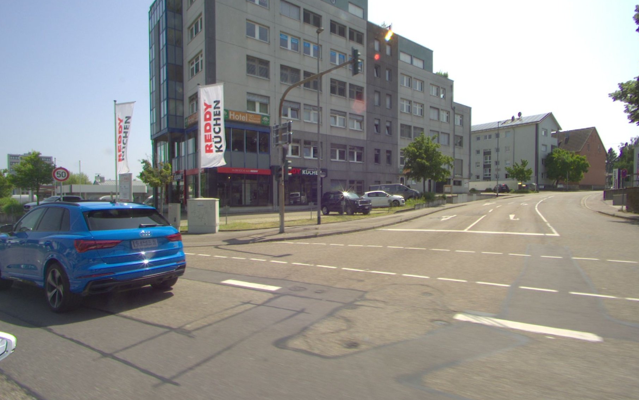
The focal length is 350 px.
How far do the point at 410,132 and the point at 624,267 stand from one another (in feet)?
124

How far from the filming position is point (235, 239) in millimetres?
14480

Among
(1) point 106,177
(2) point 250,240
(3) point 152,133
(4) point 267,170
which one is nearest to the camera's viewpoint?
(2) point 250,240

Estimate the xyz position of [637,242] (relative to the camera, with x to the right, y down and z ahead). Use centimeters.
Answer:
(1090, 140, 1176)

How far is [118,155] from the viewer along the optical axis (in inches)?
810

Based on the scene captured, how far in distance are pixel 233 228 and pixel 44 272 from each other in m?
12.2

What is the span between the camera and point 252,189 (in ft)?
109

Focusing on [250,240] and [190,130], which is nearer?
[250,240]

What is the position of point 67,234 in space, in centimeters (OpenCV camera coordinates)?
(-373, 49, 513)

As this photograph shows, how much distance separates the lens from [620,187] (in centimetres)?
4366

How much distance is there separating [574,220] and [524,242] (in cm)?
1034

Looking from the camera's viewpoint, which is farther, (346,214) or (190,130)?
(190,130)

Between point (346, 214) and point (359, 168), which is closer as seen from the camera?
point (346, 214)

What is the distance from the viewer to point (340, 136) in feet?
119

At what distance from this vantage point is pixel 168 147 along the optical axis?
3735cm

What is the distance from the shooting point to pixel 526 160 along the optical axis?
67799 mm

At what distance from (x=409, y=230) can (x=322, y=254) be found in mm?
7572

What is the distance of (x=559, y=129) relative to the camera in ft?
237

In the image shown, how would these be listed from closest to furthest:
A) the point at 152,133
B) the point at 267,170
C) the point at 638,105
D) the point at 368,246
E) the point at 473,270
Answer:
the point at 473,270, the point at 368,246, the point at 638,105, the point at 267,170, the point at 152,133

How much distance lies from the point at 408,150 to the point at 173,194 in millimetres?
23765

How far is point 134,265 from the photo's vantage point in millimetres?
4799

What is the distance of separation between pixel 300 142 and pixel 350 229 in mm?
18355

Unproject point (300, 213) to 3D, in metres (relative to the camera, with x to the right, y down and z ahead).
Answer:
(-1.63, 1.07, 29.07)
